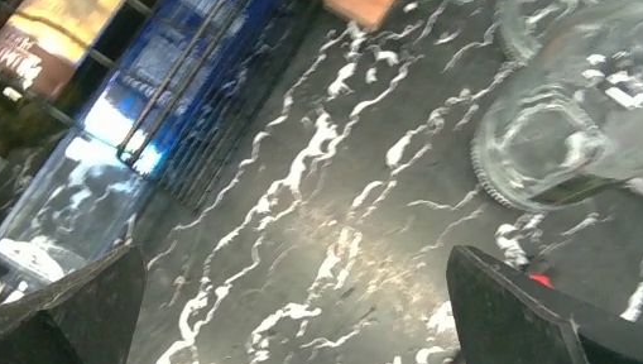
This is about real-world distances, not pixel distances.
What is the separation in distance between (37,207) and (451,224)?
0.921ft

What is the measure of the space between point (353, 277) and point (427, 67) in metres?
0.17

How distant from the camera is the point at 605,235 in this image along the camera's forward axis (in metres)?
0.40

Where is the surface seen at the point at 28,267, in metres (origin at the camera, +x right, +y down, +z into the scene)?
(-0.177, 0.051, 0.322)

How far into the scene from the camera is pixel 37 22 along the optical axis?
0.35 metres

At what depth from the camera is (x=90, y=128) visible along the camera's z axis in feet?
1.11

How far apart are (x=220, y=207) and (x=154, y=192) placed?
0.171 ft

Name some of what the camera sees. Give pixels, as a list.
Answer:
- blue bottle (158,78)

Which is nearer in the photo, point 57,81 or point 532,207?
point 57,81

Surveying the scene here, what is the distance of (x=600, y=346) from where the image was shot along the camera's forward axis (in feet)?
0.25

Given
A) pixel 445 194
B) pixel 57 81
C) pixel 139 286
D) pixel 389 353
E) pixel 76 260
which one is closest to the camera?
pixel 139 286

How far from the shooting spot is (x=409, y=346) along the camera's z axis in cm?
38.7

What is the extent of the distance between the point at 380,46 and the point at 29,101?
0.26m

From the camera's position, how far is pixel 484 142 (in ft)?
1.33

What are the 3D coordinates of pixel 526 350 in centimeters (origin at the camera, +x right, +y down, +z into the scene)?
(3.7, 3.0, 9.9)

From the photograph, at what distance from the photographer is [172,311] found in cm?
39.3

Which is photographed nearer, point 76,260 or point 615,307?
point 76,260

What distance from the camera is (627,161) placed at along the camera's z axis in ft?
0.94
